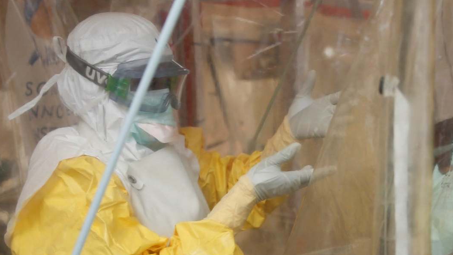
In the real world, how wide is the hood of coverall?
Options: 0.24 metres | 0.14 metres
0.24 metres
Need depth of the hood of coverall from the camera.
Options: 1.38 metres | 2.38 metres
1.38 metres
